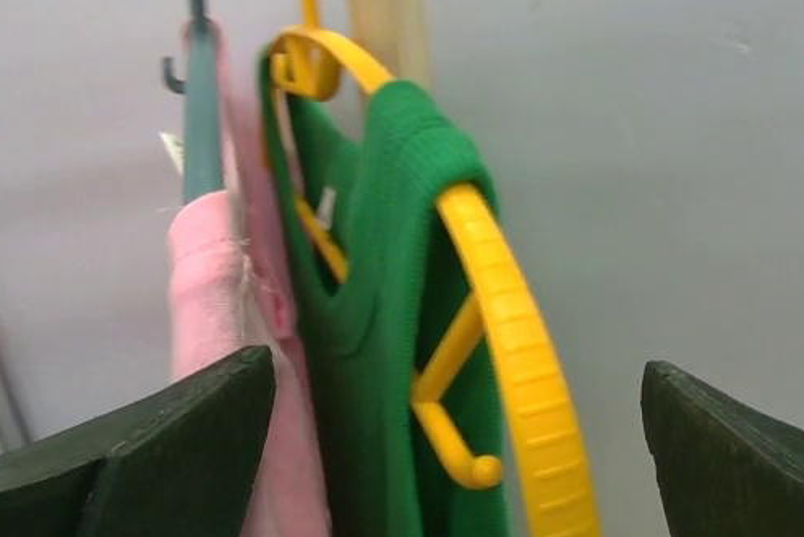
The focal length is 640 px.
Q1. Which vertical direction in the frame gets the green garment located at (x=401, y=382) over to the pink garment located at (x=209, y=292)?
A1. up

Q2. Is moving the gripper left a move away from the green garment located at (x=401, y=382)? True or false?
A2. false

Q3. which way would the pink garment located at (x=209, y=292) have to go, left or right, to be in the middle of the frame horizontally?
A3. right

